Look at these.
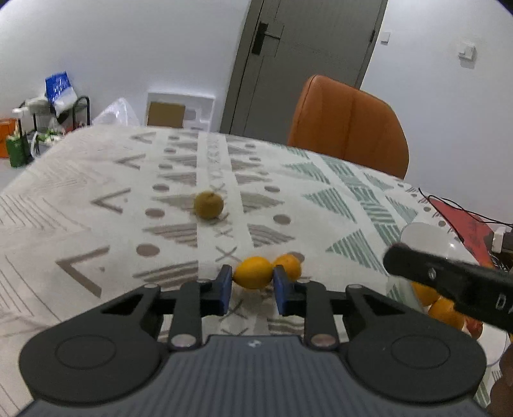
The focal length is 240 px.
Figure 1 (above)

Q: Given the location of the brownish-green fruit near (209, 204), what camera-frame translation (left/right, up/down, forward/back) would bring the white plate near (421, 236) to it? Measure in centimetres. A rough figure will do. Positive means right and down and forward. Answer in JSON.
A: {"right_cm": -25, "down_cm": -4, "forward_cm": -3}
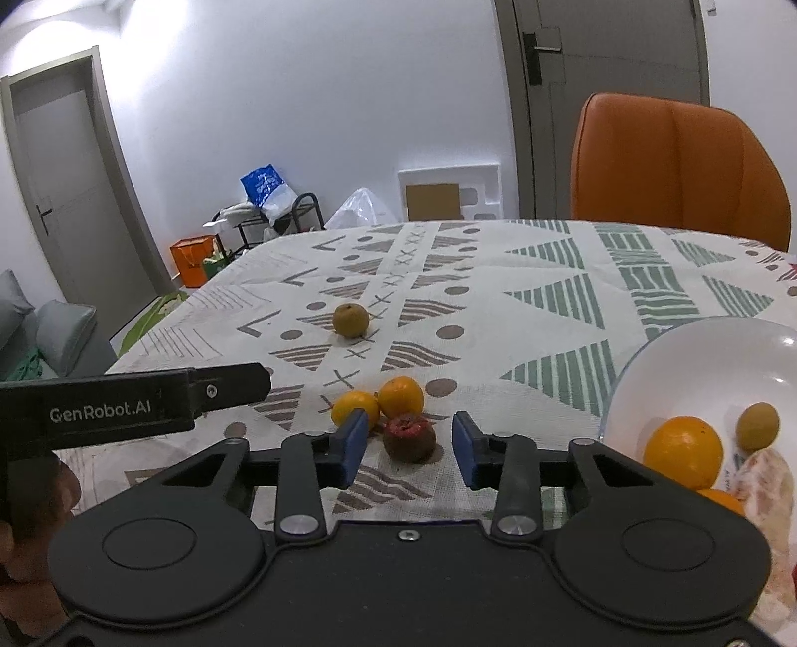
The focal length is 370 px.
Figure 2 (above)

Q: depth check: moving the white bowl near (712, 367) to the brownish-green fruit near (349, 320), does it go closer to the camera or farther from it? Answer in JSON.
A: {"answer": "farther"}
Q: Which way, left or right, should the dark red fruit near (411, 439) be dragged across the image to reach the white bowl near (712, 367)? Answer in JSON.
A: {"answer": "right"}
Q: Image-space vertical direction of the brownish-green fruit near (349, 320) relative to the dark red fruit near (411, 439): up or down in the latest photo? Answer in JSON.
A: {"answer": "up"}
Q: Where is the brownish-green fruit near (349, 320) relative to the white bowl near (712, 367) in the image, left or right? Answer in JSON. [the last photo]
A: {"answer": "left"}
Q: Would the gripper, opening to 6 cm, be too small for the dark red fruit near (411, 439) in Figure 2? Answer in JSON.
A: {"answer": false}
